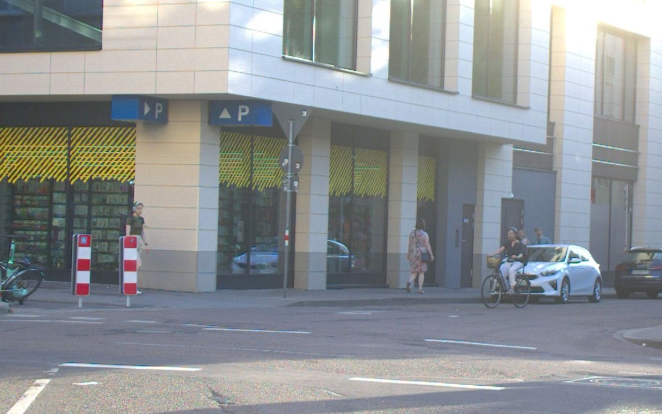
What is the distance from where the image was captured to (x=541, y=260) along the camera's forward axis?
131 feet

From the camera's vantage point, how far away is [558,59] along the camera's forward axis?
49.9 metres

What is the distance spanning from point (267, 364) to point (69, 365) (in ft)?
6.58

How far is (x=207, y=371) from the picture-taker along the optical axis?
17.9 meters

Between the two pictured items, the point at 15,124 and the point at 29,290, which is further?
the point at 15,124

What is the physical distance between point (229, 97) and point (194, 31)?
165 cm

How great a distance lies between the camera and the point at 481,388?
17.0 metres

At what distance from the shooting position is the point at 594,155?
56325mm

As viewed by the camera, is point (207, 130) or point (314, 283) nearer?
point (207, 130)

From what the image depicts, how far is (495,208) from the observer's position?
4986cm

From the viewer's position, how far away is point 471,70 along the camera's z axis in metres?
44.9

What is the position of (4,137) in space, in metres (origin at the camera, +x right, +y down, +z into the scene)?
(-6.91, -1.46, 39.35)

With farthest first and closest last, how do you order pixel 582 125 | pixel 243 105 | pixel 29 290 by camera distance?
pixel 582 125
pixel 243 105
pixel 29 290

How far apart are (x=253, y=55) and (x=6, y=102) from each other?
6.80 m

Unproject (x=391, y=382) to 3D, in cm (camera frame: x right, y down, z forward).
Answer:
(57, 162, 1727)

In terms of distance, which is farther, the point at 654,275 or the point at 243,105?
the point at 654,275

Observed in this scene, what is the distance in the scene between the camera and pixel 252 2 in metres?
35.2

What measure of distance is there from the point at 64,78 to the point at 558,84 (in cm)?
1725

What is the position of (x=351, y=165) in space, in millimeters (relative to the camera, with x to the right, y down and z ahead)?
(471, -955, 43057)

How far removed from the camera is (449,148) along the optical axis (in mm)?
47960

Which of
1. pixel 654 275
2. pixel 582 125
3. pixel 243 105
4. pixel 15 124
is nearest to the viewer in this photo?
pixel 243 105

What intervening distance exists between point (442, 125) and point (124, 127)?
9126 millimetres

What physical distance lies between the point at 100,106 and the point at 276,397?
2356cm
